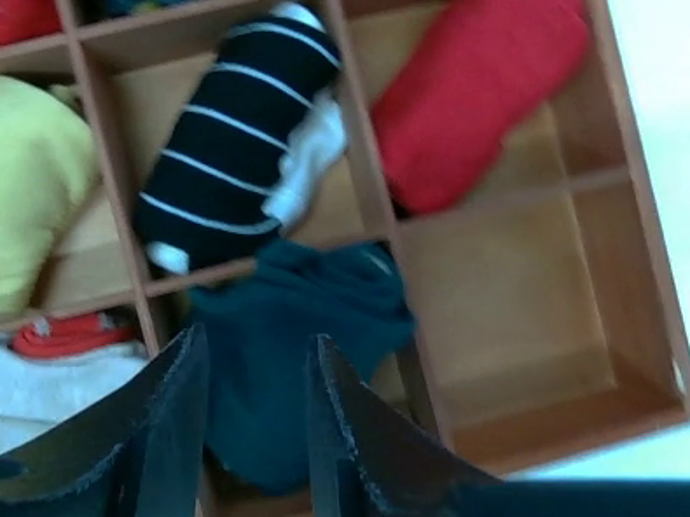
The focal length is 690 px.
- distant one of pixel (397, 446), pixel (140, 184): pixel (140, 184)
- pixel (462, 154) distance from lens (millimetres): 232
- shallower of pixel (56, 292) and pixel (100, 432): pixel (100, 432)
